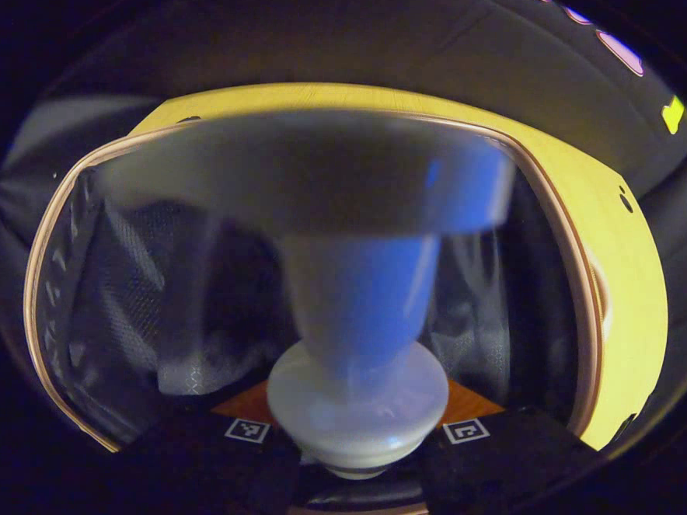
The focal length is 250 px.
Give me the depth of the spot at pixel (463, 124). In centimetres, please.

The range from the camera to the spot at pixel (463, 124) is 16.0 cm.

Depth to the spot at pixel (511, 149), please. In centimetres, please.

The depth at the spot at pixel (511, 149) is 15.3 cm.

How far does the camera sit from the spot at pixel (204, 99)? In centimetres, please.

The picture puts the spot at pixel (204, 99) at a depth of 30.7 cm.

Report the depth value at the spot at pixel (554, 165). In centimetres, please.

The distance between the camera and the spot at pixel (554, 165) comes out to 27.4 cm.

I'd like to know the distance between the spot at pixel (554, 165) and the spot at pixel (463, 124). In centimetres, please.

The distance from the spot at pixel (554, 165) to the spot at pixel (463, 124) is 27.5 cm.

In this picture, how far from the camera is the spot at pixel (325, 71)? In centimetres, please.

The distance between the lens and the spot at pixel (325, 71) is 27.9 cm.

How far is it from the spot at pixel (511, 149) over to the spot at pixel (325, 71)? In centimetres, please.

The distance separating the spot at pixel (511, 149) and the spot at pixel (325, 71) is roughly 30.4 cm.

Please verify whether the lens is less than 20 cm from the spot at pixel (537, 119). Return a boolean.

False

